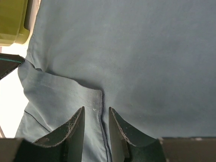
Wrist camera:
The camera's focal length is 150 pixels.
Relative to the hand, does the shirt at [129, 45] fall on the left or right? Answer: Right.
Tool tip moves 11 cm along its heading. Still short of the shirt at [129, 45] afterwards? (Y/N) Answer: N.
